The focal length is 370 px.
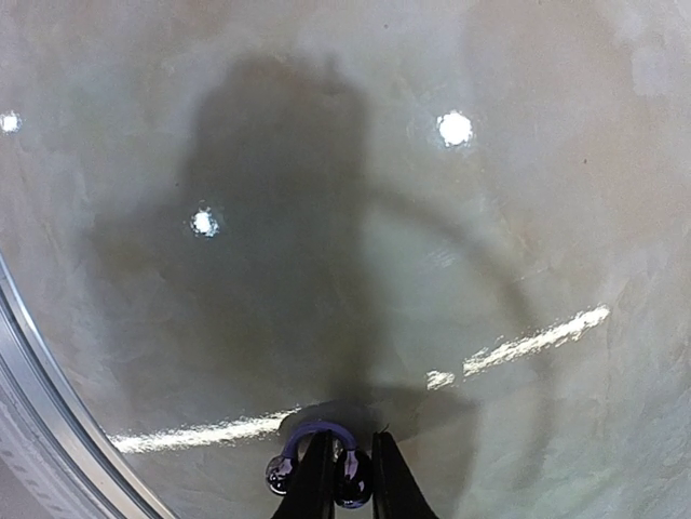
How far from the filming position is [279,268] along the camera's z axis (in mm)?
83

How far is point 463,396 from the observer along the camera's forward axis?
91mm

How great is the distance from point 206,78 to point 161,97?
0.49 inches

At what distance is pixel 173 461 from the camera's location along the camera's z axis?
108mm

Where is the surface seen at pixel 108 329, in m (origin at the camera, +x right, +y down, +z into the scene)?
(-0.071, 0.021, 0.092)

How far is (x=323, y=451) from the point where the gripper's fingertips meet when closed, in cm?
1.6

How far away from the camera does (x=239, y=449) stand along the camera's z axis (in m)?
0.102

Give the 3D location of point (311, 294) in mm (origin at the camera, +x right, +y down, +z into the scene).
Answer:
(-8, 8, 84)

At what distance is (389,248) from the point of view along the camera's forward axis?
0.080m

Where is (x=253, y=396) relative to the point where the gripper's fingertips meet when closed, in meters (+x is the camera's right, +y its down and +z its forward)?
(-0.027, -0.015, 0.002)

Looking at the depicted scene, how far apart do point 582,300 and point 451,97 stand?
6.0 cm

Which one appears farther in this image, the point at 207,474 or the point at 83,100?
the point at 207,474

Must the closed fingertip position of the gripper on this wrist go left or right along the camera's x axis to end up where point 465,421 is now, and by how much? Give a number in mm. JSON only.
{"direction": "right", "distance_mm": 32}

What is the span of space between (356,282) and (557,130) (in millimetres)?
58

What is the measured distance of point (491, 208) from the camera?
0.076m

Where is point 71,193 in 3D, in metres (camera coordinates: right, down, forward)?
(-0.075, -0.018, 0.080)

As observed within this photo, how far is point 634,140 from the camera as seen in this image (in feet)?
0.222

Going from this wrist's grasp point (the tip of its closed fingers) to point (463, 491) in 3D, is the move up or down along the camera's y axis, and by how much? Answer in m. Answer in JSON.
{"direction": "down", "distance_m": 0.026}

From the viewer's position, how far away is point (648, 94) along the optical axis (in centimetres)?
6.4

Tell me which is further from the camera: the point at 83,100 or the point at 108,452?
the point at 108,452

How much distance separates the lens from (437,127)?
0.072m

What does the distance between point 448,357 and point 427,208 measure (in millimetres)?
38

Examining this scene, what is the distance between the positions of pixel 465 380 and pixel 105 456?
0.141 meters

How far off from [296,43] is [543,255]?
0.238 feet

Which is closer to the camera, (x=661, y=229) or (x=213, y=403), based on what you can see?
(x=661, y=229)
